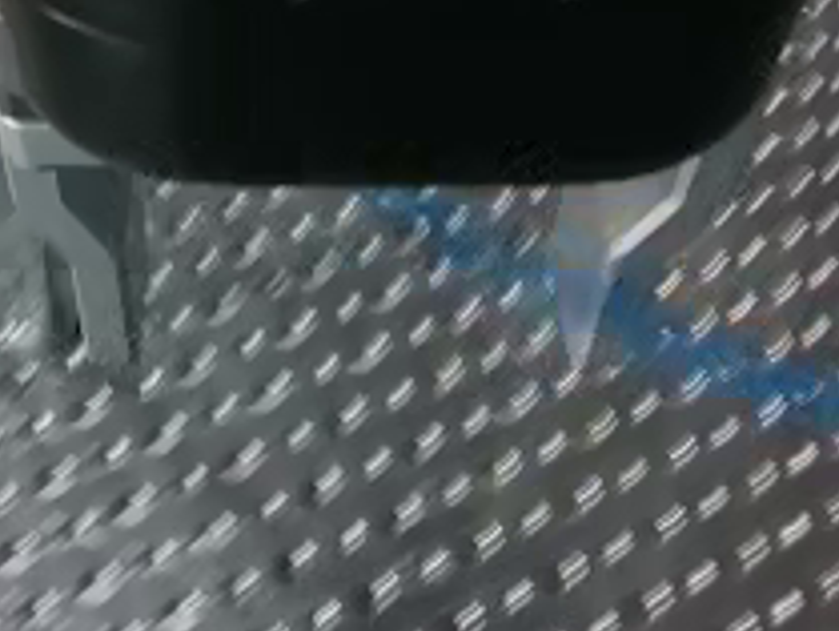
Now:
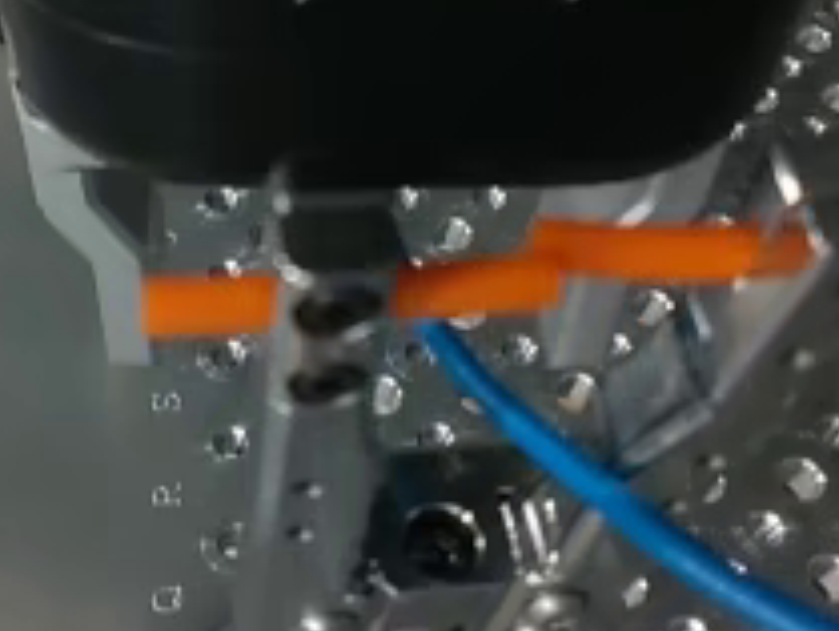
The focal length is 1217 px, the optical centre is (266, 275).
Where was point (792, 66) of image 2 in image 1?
hidden
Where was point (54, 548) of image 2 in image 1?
out of view
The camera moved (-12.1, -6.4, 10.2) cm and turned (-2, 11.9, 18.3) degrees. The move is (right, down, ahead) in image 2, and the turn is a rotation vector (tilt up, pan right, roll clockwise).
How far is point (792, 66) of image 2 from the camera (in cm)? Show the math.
Same point in image 1: hidden, so can't triangulate
Depth by eye ~ 30.5 cm
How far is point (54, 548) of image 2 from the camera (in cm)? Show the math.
Same point in image 1: out of view, so can't triangulate
Depth by eye ~ 22.2 cm
